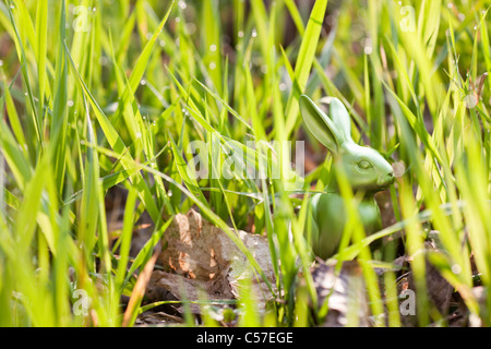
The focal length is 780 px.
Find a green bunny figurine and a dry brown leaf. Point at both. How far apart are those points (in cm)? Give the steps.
Green bunny figurine: at (356, 171), depth: about 49.9 cm
Dry brown leaf: at (208, 262), depth: about 52.5 cm
Gap across the image: about 11.2 cm
Depth gap = 52.5 - 49.9 = 2.6 cm
Distance = sqrt(gap across the image^2 + depth gap^2) = sqrt(11.2^2 + 2.6^2) = 11.5 cm
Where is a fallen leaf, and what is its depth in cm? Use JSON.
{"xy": [343, 295], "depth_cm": 44.8}
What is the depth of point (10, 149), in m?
0.451
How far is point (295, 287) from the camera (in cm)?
44.4
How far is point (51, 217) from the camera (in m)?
0.444
